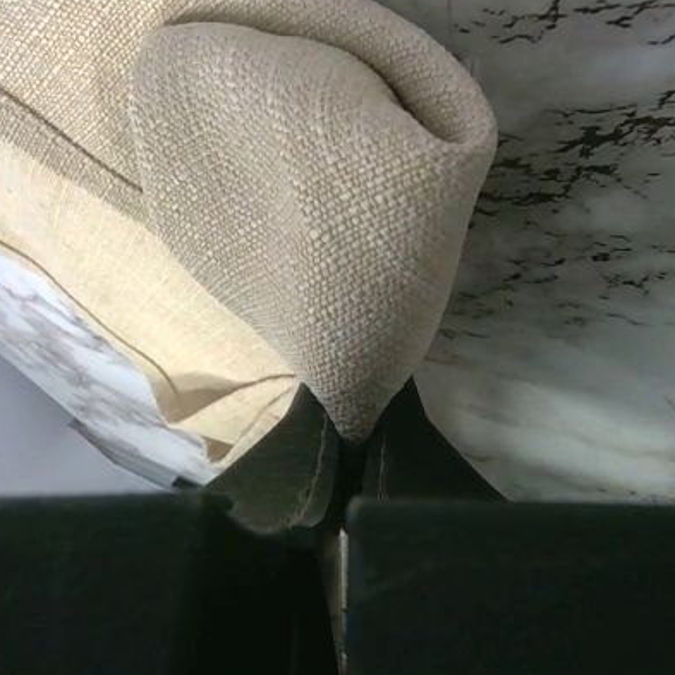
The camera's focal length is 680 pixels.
the tan woven cloth napkin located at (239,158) side relative to gripper (left/right): left
